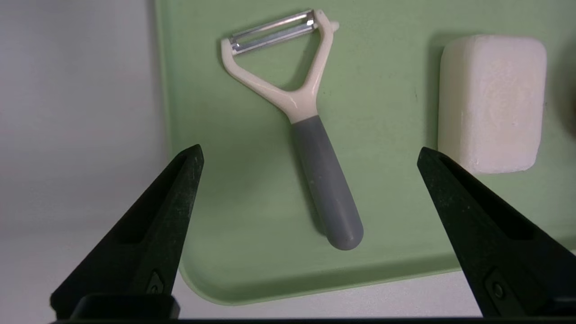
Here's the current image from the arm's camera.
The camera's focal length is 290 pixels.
- What is the distance between the camera and pixel (x=536, y=106)?
- around 185mm
- What's the z-distance of the peeler at (x=314, y=148) from the camera?
- around 170mm
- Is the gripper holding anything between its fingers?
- No, nothing is held.
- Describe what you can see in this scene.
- A green tray sits on a pale surface, seen from above between two black gripper fingers. A Y-shaped peeler lies in the tray, with a white rounded block to its right. Part of a dark object shows at the right edge of the photo.
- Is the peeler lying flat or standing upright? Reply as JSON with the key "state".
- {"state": "lying flat"}
